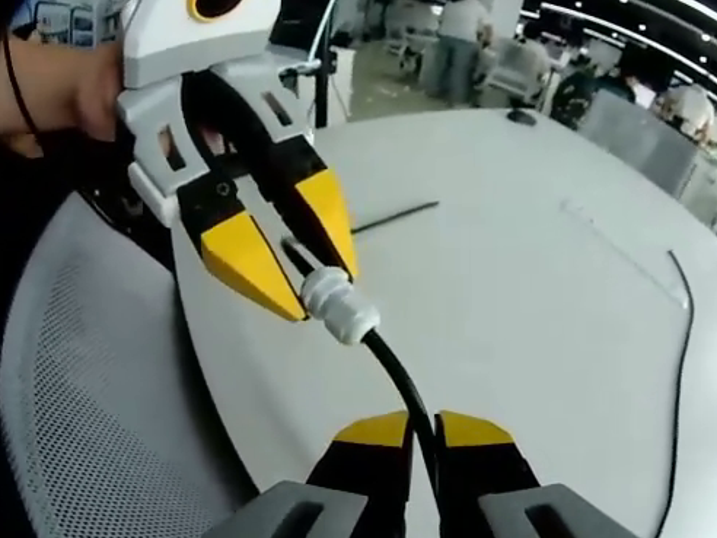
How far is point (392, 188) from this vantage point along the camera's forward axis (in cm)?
45.2

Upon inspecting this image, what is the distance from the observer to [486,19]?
220.4 cm

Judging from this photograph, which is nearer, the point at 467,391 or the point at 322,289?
the point at 322,289

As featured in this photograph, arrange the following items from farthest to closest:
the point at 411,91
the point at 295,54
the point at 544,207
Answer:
the point at 411,91
the point at 295,54
the point at 544,207

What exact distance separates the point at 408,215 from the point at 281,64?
39.1 cm

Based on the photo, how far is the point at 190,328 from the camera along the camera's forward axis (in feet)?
0.912

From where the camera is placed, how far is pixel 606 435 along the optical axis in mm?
187

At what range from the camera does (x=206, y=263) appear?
0.370ft

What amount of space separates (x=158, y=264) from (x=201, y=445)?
219 millimetres

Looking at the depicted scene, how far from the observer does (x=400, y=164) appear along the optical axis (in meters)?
0.508

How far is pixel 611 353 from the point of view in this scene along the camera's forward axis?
0.814 ft

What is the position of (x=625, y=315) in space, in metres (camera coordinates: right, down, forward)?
(0.337, 0.064, 0.282)

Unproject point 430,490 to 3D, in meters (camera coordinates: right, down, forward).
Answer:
(0.045, 0.165, 0.182)

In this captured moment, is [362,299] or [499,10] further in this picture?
[499,10]

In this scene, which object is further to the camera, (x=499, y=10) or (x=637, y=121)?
(x=499, y=10)

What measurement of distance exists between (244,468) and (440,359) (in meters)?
0.198

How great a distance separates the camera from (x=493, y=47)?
228.2 centimetres

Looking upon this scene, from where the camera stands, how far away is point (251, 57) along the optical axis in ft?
0.440

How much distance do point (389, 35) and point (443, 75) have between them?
2014 millimetres

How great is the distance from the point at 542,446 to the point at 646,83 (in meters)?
3.632

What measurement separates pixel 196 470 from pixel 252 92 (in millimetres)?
260

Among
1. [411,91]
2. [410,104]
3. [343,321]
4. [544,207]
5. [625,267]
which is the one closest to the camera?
[343,321]

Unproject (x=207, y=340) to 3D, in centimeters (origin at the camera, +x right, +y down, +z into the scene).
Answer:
(-14.9, 6.8, 27.1)
